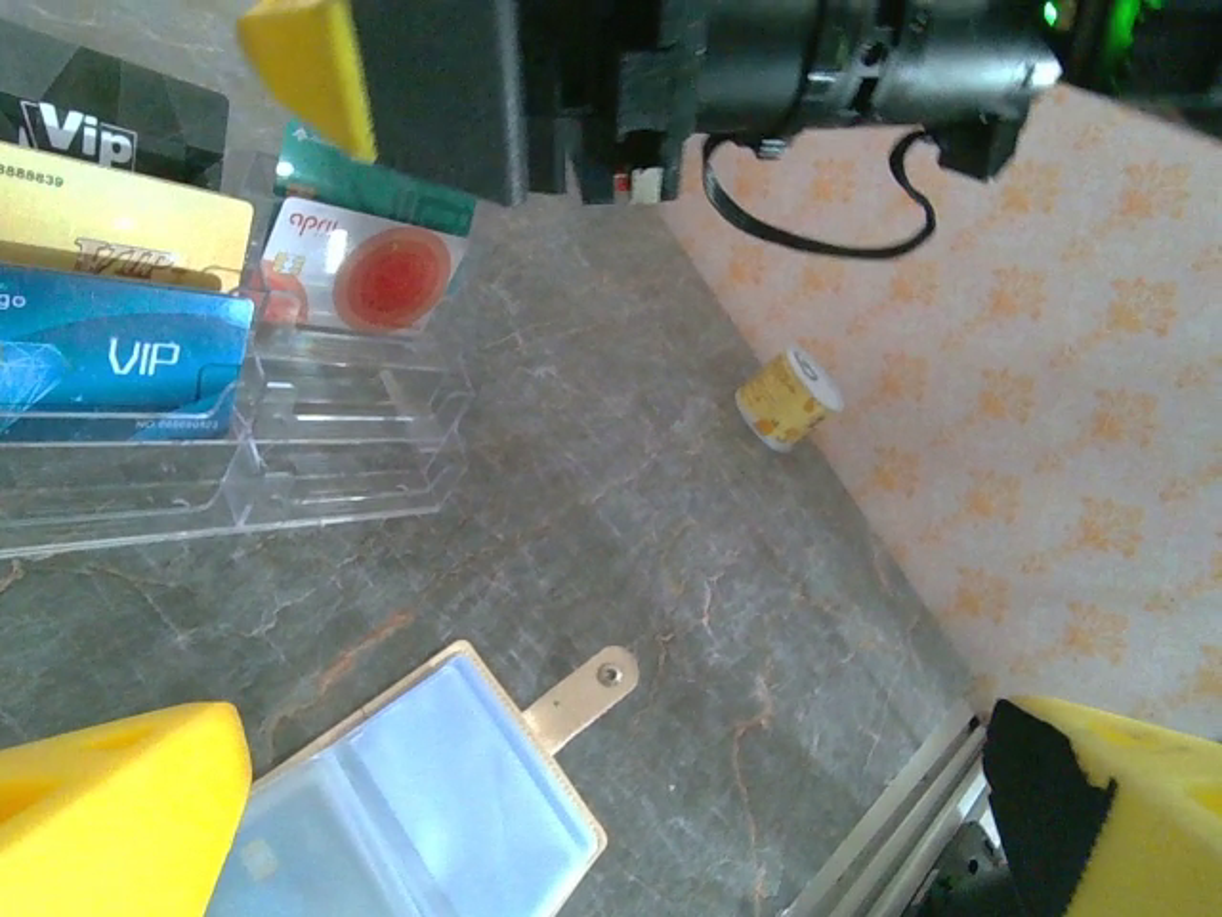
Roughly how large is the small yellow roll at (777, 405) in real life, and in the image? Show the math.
Actual size ≈ 8.5 cm
Opposite edges: (751, 426), (824, 370)
Apparent size = √((824 - 751)² + (426 - 370)²) = 92 px
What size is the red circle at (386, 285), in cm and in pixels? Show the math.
Actual size ≈ 5.3 cm
Opposite edges: (348, 323), (436, 236)
Apparent size = √((436 - 348)² + (323 - 236)²) = 124 px
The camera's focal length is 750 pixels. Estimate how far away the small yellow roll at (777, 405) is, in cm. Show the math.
Depth = focal length × actual size / apparent size = 750 × 8.5 / 92 = 69.3 cm
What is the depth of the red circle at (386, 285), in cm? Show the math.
Depth = focal length × actual size / apparent size = 750 × 5.3 / 124 = 32.1 cm
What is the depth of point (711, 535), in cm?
51.3
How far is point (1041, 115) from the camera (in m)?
0.66
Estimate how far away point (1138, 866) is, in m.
0.07
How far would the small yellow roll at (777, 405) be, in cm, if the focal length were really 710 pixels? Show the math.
Depth = focal length × actual size / apparent size = 710 × 8.5 / 92 = 65.6 cm
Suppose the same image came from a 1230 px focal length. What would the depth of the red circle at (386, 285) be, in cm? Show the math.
Depth = focal length × actual size / apparent size = 1230 × 5.3 / 124 = 52.6 cm
